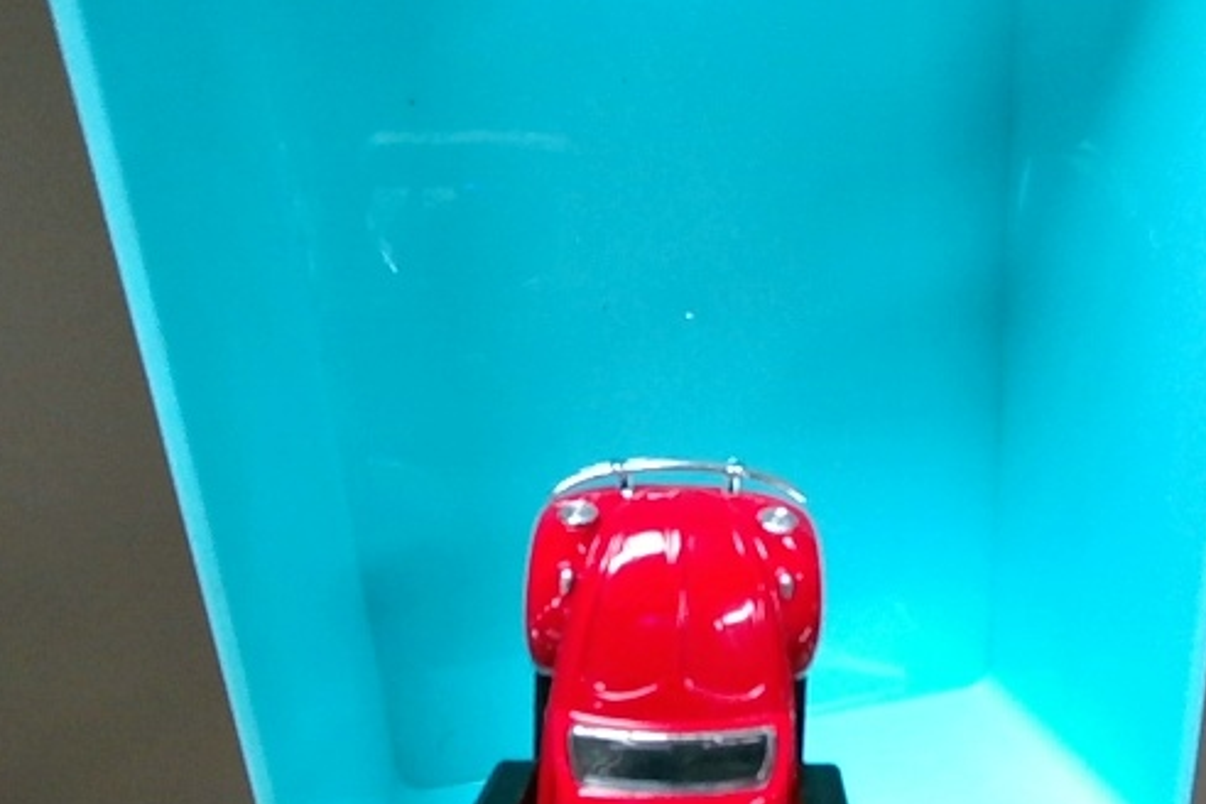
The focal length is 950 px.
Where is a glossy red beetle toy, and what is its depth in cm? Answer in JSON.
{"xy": [675, 569], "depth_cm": 13.6}
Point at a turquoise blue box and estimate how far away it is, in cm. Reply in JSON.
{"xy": [856, 189], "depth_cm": 28.5}
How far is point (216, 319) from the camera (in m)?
0.200
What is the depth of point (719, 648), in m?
0.133
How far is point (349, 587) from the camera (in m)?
0.272
